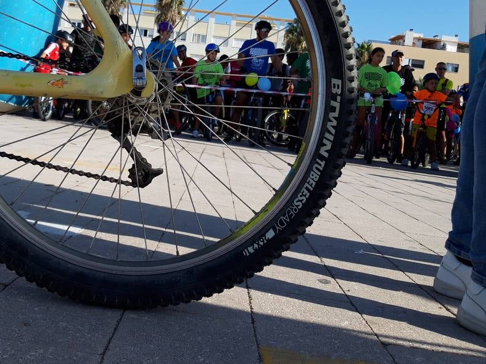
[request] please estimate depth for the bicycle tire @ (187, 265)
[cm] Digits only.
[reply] 109.2
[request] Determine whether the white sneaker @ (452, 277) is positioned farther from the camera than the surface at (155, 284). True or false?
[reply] true
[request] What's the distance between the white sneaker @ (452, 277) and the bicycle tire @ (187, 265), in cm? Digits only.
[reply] 52.2
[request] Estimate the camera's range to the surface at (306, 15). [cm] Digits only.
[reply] 111.7
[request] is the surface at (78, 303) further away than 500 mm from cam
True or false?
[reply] true
